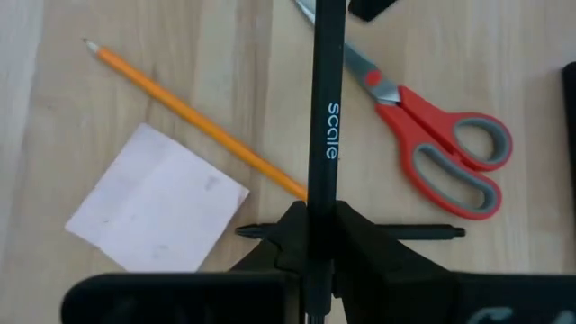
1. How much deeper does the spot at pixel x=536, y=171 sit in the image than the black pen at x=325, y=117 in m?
0.111
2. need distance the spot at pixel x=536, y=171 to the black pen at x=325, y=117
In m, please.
0.199
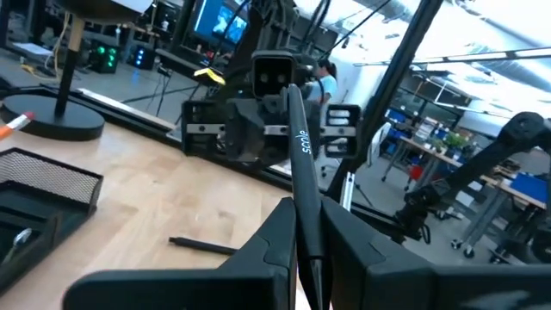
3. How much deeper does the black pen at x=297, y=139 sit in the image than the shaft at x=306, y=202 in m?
0.023
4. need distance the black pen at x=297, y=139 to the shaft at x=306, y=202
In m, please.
0.033
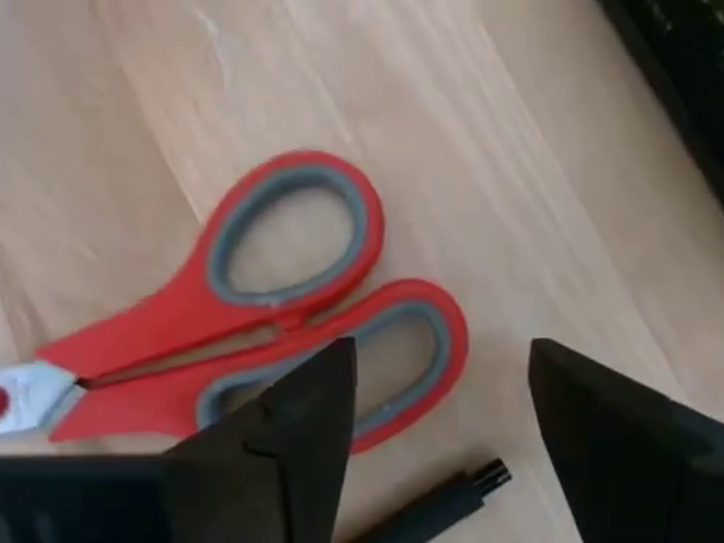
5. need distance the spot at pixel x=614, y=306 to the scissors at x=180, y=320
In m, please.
0.112
